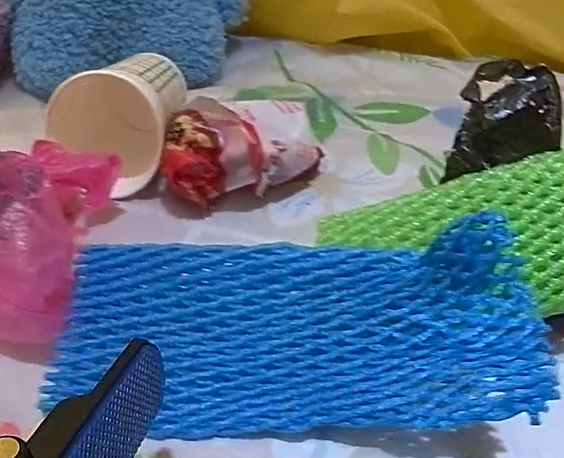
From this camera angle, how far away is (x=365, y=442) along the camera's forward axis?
0.548 feet

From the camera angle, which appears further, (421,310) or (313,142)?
(313,142)

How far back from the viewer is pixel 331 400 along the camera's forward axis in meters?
0.16

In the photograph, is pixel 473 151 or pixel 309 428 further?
pixel 473 151

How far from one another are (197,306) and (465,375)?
9.3 cm

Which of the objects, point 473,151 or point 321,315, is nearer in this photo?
point 321,315

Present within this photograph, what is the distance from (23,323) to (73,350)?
0.02m

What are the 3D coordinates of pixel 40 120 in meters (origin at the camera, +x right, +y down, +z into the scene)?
(-0.162, -0.068, 0.310)

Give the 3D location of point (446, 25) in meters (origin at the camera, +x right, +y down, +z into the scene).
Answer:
(0.157, -0.202, 0.461)

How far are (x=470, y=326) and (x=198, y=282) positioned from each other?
0.09 metres

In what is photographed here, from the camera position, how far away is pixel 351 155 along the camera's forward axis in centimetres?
31.8

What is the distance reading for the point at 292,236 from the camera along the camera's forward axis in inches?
10.02

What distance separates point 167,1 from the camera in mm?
339

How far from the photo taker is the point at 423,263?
0.17 metres

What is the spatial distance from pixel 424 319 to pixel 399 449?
4.9cm

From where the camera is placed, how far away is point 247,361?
172 mm

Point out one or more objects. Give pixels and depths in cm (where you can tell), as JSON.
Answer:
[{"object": "tipped white cup", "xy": [117, 123], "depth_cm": 24.2}, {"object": "red wrapper", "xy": [227, 161], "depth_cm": 24.9}, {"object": "green foam net", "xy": [516, 220]}, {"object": "blue foam net", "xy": [295, 331]}, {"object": "black bag", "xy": [507, 119], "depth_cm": 19.6}]

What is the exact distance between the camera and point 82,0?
0.32 m
